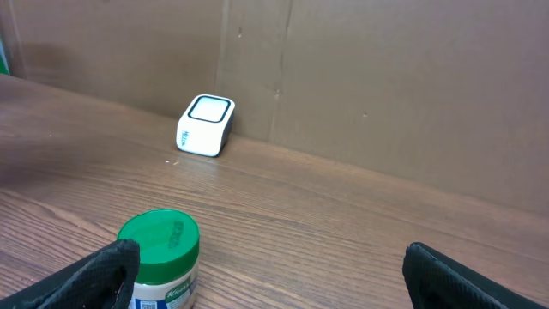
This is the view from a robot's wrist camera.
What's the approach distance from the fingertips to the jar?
9.2 centimeters

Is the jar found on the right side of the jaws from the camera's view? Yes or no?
no

